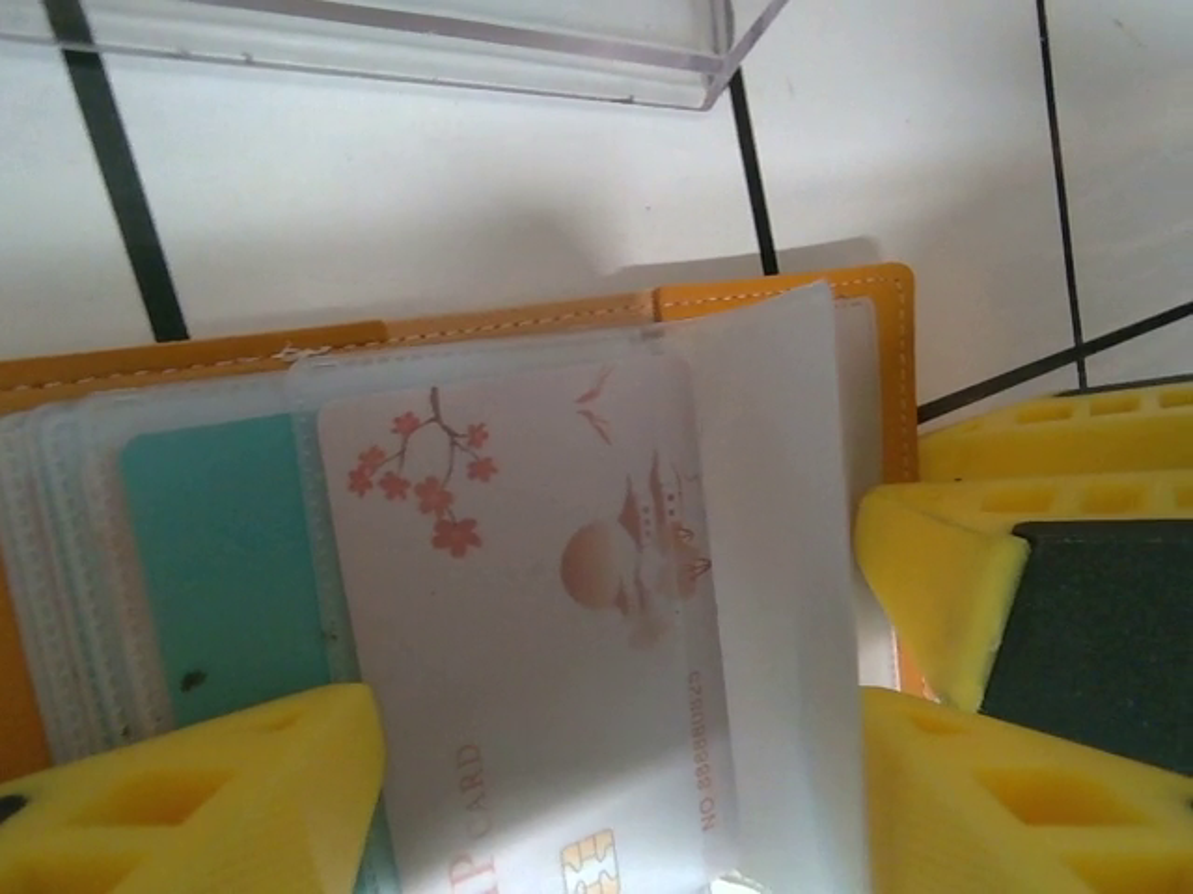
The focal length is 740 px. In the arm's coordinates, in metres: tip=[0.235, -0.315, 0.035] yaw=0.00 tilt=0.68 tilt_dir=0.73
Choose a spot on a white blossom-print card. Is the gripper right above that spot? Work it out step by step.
White blossom-print card: pixel (539, 596)
Spot straight below the gripper: (558, 690)
Offset right in the image ≈ -0.003 m
Offset up in the image ≈ 0.014 m
Image right, in the arm's axes = (cos(yaw), sin(yaw)) = (cos(0.00), sin(0.00)) = (1.000, 0.000)
Image up, in the arm's axes = (-sin(yaw), cos(yaw)) = (0.000, 1.000)
Move = offset right · image right + offset up · image up = -0.003 · (1.000, 0.000) + 0.014 · (0.000, 1.000) = (-0.003, 0.014) m
Goal = tip + move = (0.235, -0.315) + (-0.003, 0.014) = (0.232, -0.301) m
Distance to move = √((-0.003)² + 0.014²) = 0.014 m
Lined up (within 0.02 m)? 0.014 < 0.02, so yes
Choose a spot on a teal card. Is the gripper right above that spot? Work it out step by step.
Teal card: pixel (224, 559)
Spot straight below the gripper: (558, 690)
Offset right in the image ≈ -0.042 m
Offset up in the image ≈ 0.022 m
Image right, in the arm's axes = (cos(yaw), sin(yaw)) = (cos(0.00), sin(0.00)) = (1.000, 0.000)
Image up, in the arm's axes = (-sin(yaw), cos(yaw)) = (0.000, 1.000)
Move = offset right · image right + offset up · image up = -0.042 · (1.000, 0.000) + 0.022 · (0.000, 1.000) = (-0.042, 0.022) m
Goal = tip + move = (0.235, -0.315) + (-0.042, 0.022) = (0.193, -0.293) m
Distance to move = √((-0.042)² + 0.022²) = 0.047 m
Lined up (within 0.02 m)? 0.047 ≥ 0.02, so no
